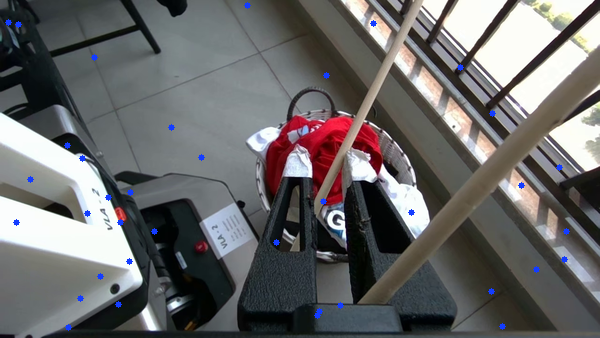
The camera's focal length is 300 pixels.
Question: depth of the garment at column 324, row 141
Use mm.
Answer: 625

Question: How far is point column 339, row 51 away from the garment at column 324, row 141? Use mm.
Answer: 695

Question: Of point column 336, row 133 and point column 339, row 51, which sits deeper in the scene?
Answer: point column 339, row 51

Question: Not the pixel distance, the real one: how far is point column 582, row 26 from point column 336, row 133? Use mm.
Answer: 518

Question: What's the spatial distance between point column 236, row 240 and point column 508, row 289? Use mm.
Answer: 830

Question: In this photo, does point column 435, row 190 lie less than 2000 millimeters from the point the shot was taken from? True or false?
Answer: true

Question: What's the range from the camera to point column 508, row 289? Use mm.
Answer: 925

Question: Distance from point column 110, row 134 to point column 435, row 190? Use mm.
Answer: 1145

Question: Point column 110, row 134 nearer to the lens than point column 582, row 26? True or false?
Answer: false

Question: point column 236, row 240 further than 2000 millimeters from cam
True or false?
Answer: false

